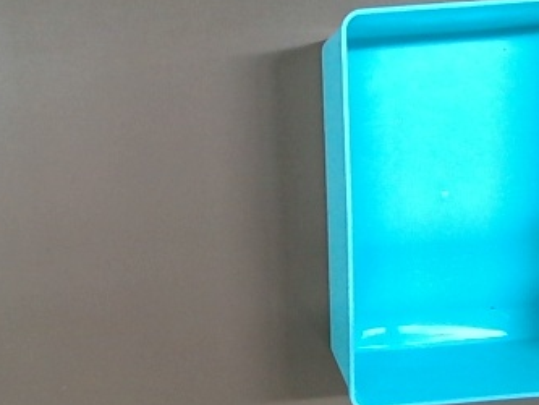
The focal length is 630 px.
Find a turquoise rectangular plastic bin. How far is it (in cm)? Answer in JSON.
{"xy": [488, 123], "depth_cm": 58.1}
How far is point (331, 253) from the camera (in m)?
0.591
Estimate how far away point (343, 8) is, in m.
0.561
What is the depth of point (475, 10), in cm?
47.5
